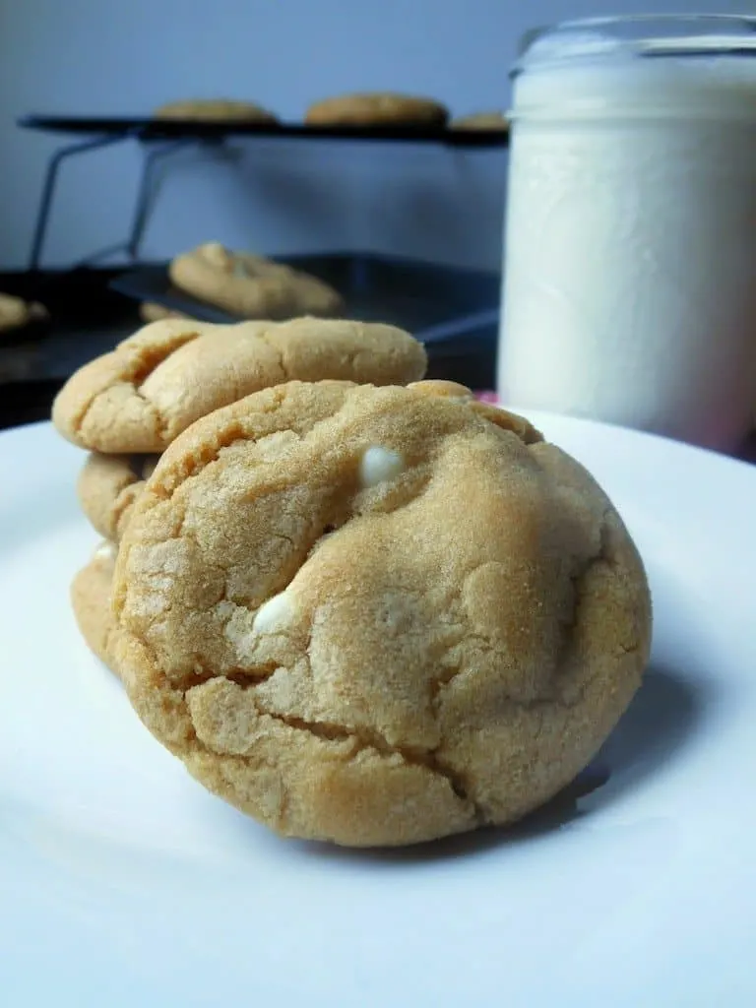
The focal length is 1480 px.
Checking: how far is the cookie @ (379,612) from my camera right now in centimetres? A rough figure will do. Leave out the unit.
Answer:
25
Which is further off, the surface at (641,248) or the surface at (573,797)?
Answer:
surface at (641,248)
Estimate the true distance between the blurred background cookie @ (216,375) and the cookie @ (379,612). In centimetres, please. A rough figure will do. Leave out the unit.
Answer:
6
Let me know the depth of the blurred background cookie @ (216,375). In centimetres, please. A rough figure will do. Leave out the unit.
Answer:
29
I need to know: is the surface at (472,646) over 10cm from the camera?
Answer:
yep
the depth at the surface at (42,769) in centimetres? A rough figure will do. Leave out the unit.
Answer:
27
